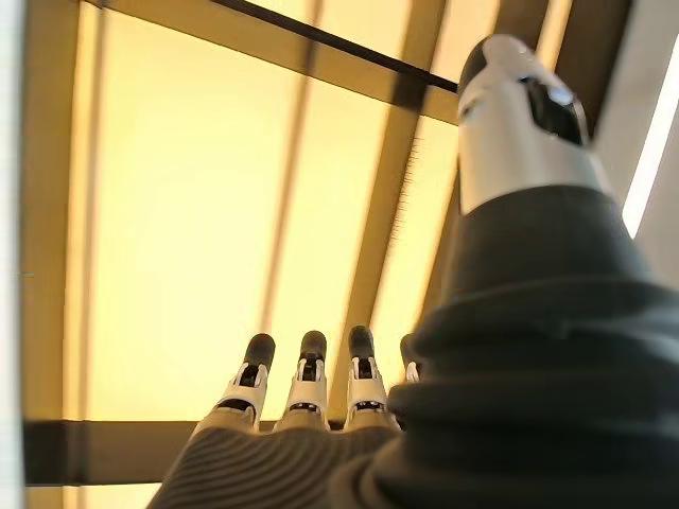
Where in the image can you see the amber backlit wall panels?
(203, 212)

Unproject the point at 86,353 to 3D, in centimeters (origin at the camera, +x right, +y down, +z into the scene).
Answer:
(-31.8, 12.5, 42.2)

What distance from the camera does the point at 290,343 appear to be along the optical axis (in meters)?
0.488

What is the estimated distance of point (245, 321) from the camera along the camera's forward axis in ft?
1.528

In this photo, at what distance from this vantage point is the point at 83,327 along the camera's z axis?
0.414 metres

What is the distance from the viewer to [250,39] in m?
0.366

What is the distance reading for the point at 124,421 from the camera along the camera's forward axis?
0.458 meters

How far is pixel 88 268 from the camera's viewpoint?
0.399 m

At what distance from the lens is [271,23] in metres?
0.339

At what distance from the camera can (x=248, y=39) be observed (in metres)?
0.366
